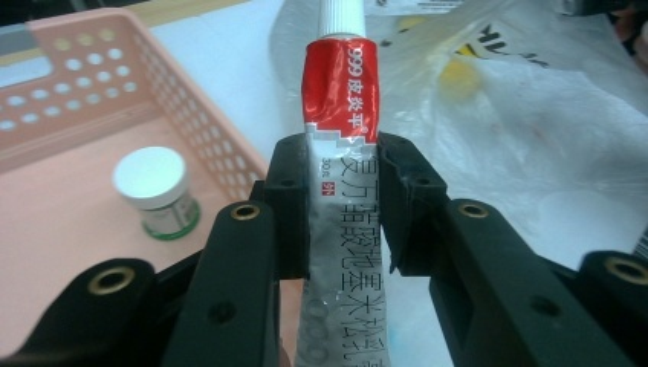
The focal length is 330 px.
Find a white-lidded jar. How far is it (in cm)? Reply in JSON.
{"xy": [149, 175], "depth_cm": 19.7}
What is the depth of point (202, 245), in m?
0.23
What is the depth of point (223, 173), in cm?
23.2
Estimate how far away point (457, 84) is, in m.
0.37
